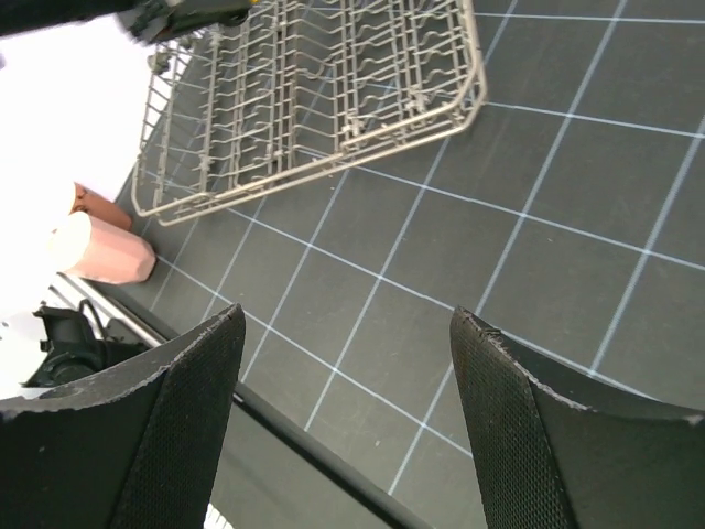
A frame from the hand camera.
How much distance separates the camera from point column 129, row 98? 736 millimeters
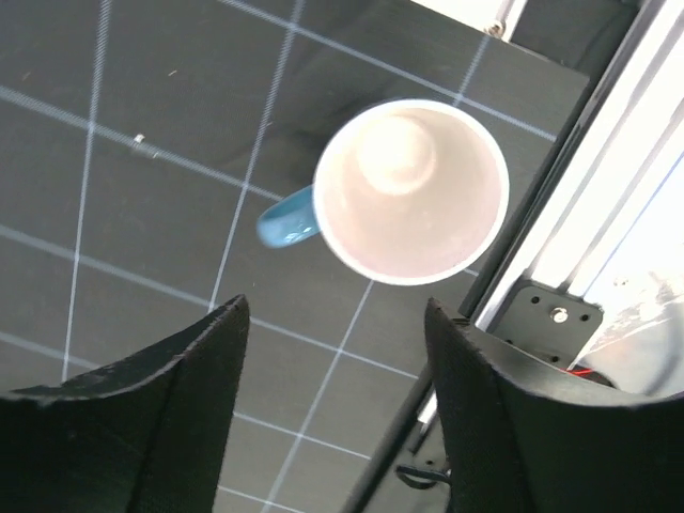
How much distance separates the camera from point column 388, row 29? 247 millimeters
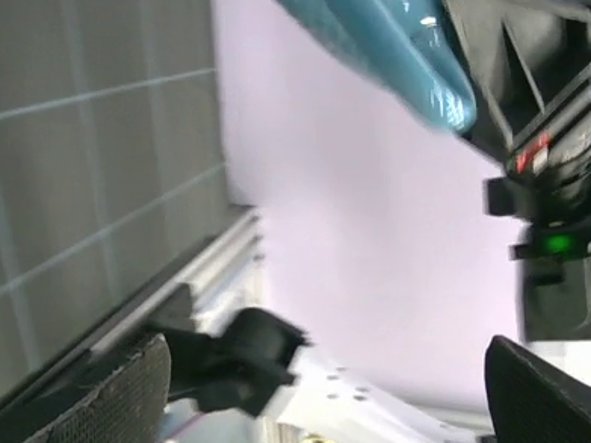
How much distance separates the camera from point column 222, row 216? 740 millimeters
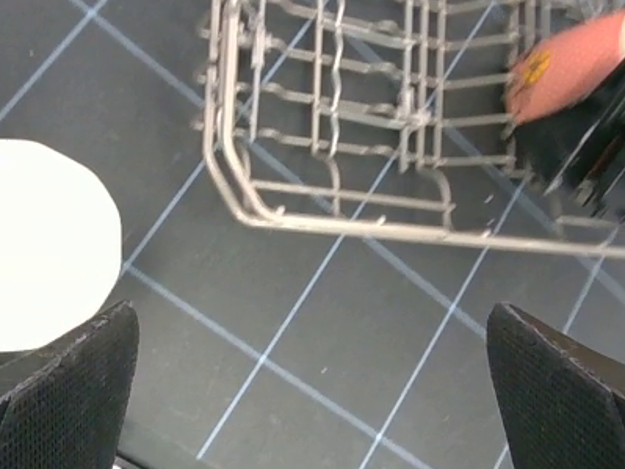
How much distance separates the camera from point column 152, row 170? 374 millimeters
